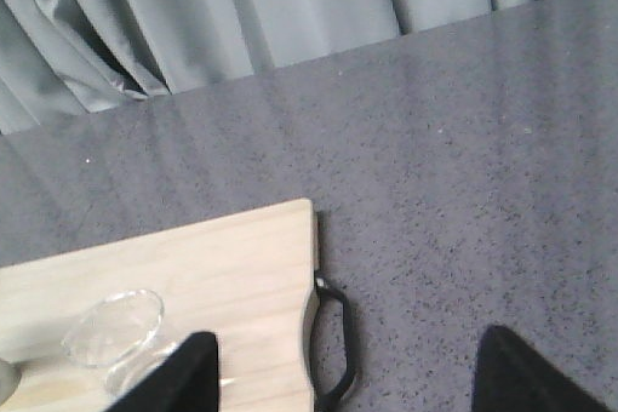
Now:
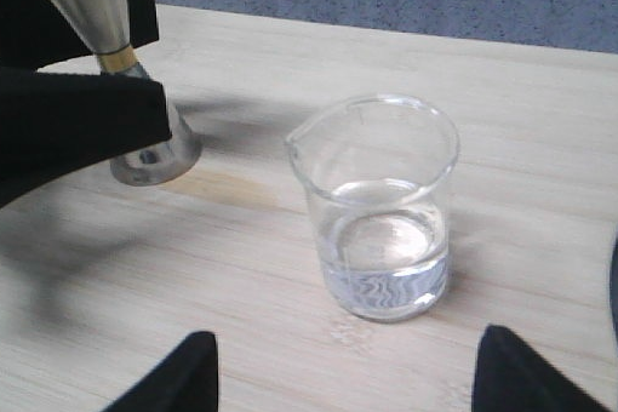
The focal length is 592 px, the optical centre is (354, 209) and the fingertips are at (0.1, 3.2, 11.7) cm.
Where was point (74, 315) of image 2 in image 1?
out of view
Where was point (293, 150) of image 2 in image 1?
[67, 350]
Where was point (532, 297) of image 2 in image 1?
[259, 373]
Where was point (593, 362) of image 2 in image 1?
[295, 395]
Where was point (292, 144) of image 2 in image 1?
[66, 346]
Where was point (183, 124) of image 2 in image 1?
[1, 361]
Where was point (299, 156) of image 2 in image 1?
[72, 353]
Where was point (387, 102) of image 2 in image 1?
[114, 299]
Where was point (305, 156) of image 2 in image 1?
[78, 350]
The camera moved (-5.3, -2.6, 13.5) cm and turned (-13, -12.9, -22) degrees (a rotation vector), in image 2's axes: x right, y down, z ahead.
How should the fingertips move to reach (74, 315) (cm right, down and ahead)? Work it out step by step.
In image 1: out of view, so can't triangulate
Estimated depth ≈ 21.1 cm
Right of the camera = (x − centre x) × depth ÷ focal length = (74 − 354) × 21.1 ÷ 592 = -10.0 cm
Down from the camera = (y − centre y) × depth ÷ focal length = (315 − 209) × 21.1 ÷ 592 = 3.8 cm
From the fingertips = (right, down, depth) − fingertips = (-10.0, 3.8, 21.1) − (0.1, 3.2, 11.7) = (-10.1, 0.6, 9.4) cm
If I closed now, would that point be between the fingertips? no
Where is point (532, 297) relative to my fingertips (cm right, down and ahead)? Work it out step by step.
In image 1: (259, 373)
Lens distortion: small
Corrected for the turn = (259, 373) rotated by (13, 12.9, 22) degrees = (364, 216)
Disparity in x = 364 − 532 = -168 px
Pixels from centre = 364 − 354 = 10 px
Depth = (focal length × move right − pixels from centre × move ahead) ÷ disparity = (592 × (-5.3) − 10 × 13.5) ÷ (-168) = (-3137.6 − 135) ÷ (-168) = -3272.6 ÷ (-168) = 19.5 cm
Right of the camera = (x − centre x) × depth ÷ focal length = (532 − 354) × 19.5 ÷ 592 = 5.9 cm
Down from the camera = (y − centre y) × depth ÷ focal length = (297 − 209) × 19.5 ÷ 592 = 2.9 cm
From the fingertips = (right, down, depth) − fingertips = (5.9, 2.9, 19.5) − (0.1, 3.2, 11.7) = (5.8, -0.3, 7.8) cm
If I closed now, would that point be between the fingertips? no
